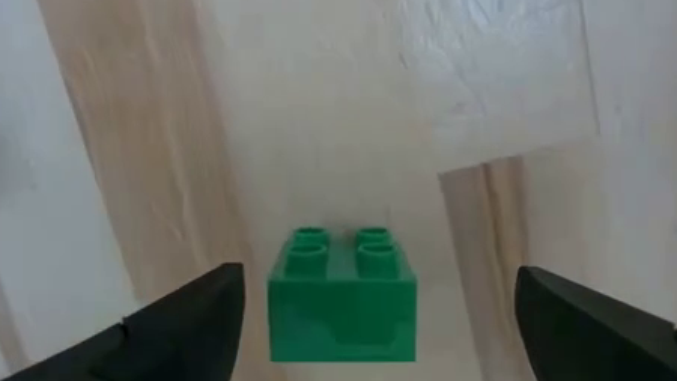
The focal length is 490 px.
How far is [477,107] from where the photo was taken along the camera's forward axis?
0.13m

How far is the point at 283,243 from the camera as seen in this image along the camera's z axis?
0.435ft

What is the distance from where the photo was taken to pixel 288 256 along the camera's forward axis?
11.4 cm

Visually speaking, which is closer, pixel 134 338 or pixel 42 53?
pixel 134 338

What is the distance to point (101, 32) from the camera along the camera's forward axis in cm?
12.7

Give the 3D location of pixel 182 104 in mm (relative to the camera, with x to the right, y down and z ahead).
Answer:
(-41, -23, 130)

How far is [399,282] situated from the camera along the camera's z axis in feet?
0.34

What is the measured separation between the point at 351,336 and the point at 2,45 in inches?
4.60

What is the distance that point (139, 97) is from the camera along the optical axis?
12.9cm

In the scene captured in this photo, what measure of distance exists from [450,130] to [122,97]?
88mm

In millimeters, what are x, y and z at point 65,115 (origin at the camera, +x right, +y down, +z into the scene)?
(-73, -20, 130)

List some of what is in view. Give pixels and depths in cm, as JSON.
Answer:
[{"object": "small green block", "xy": [342, 297], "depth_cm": 10.5}]

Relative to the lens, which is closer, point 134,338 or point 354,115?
point 134,338

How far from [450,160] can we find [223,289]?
71 millimetres

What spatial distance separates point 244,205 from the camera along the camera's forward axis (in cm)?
13.4

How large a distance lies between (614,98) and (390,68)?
60 millimetres

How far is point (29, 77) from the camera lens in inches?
5.06
